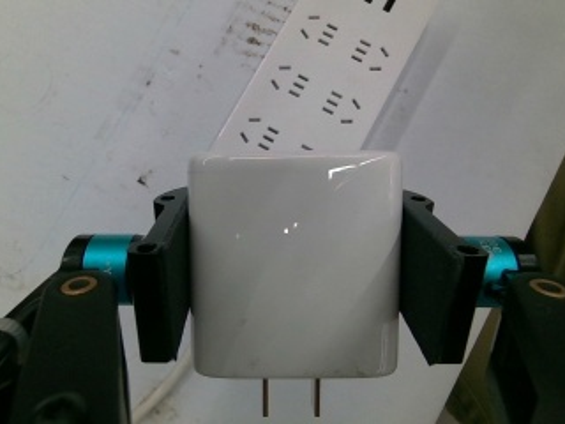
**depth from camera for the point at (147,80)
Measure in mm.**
roughly 285 mm

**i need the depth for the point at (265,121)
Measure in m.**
roughly 0.254 m

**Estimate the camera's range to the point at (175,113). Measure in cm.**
roughly 28.2 cm

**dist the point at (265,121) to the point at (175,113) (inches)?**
roughly 3.0 in

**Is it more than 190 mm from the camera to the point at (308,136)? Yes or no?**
yes

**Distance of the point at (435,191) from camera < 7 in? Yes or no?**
no

